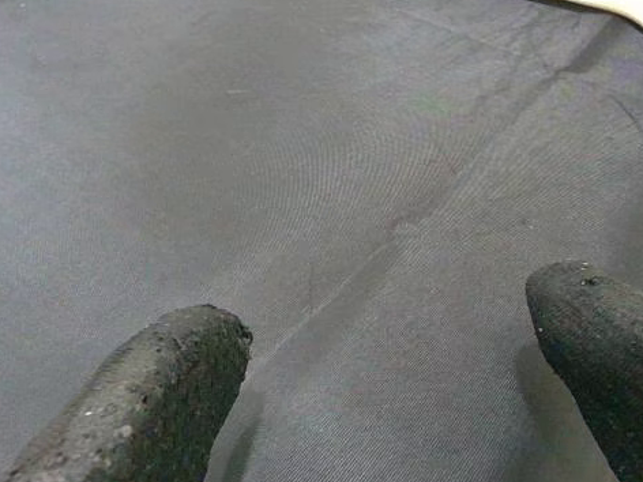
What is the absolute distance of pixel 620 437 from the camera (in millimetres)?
72

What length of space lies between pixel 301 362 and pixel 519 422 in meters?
0.05

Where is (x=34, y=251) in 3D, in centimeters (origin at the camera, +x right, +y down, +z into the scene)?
(-7.7, 0.3, 15.6)

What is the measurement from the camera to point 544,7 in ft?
0.88

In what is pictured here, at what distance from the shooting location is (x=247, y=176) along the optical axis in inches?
6.99

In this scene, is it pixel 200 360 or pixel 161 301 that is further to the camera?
pixel 161 301

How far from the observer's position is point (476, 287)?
0.14 meters

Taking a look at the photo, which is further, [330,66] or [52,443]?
[330,66]

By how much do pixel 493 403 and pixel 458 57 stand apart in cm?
15.7

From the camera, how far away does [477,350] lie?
13.2cm

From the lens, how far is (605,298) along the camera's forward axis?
77mm

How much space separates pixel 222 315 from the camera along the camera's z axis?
99 millimetres

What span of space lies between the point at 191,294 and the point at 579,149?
0.14 meters

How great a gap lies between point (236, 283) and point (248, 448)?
0.05m

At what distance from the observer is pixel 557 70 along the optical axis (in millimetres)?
225

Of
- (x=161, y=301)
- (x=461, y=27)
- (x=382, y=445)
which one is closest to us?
(x=382, y=445)

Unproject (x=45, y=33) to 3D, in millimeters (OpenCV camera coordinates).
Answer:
(-112, -85, 238)

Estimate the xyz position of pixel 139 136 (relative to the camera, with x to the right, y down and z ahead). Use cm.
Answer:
(-6.0, -3.5, 19.1)

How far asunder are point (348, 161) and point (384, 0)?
0.12 m

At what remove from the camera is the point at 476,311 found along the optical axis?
0.458 feet

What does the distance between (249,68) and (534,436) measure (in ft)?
0.56

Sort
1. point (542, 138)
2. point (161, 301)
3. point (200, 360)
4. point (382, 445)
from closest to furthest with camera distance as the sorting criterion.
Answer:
point (200, 360), point (382, 445), point (161, 301), point (542, 138)

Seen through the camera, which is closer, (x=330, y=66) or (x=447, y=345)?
(x=447, y=345)
